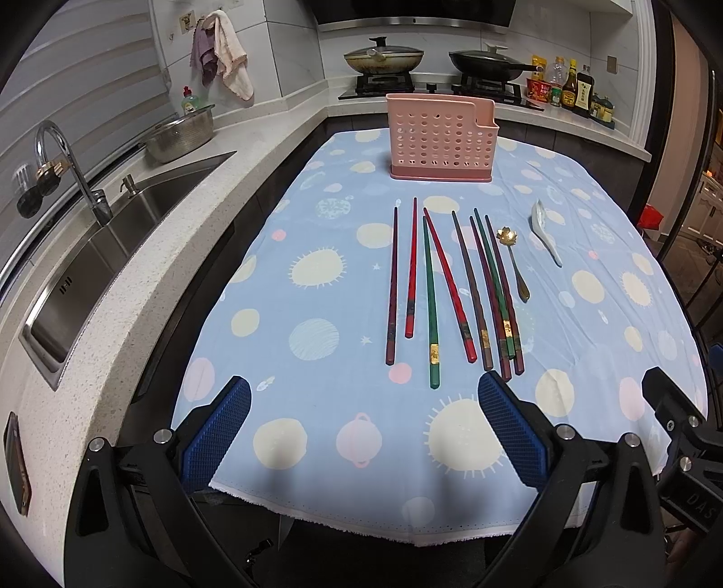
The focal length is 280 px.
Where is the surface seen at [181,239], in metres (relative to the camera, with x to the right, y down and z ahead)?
(-0.230, -0.069, 0.296)

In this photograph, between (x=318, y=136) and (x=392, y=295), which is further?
(x=318, y=136)

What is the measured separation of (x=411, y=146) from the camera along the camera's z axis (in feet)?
1.33

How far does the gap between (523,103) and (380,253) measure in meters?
0.96

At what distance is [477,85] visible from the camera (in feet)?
2.70

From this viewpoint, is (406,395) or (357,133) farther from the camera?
(357,133)

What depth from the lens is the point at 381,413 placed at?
0.20 metres

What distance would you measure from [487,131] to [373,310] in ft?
1.15

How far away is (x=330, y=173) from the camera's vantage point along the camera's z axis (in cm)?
48.2

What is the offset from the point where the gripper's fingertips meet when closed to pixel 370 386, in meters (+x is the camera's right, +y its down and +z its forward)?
(0.007, 0.042, 0.091)

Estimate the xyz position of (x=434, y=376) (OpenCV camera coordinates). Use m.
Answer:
(0.060, 0.069, 0.217)

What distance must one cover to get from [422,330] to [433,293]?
0.04m

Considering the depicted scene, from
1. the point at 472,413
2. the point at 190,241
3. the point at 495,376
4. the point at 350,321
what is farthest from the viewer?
the point at 190,241

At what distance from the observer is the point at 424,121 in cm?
36.6

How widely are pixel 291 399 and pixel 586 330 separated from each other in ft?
0.99

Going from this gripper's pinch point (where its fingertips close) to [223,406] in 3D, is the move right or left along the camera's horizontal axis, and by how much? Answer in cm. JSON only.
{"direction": "left", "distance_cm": 4.9}

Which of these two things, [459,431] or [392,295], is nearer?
[459,431]

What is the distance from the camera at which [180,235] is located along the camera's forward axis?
30.3 cm

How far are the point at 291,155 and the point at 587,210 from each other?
2.053ft

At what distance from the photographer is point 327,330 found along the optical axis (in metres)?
0.26

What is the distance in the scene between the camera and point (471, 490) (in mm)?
153

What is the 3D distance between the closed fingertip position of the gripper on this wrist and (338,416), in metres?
0.10

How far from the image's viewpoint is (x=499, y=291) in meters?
0.27

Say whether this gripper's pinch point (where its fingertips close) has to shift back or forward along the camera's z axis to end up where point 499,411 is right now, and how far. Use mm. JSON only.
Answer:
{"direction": "back", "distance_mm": 43}

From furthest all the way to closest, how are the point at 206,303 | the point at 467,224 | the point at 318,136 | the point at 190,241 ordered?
the point at 318,136, the point at 467,224, the point at 206,303, the point at 190,241

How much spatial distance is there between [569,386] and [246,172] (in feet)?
1.73

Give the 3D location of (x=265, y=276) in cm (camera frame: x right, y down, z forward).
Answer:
(-11.6, -2.1, 31.9)
